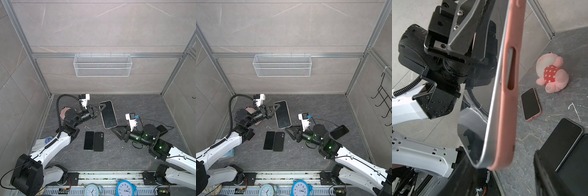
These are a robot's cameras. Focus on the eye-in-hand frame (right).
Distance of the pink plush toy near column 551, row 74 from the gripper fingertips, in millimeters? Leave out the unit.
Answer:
411
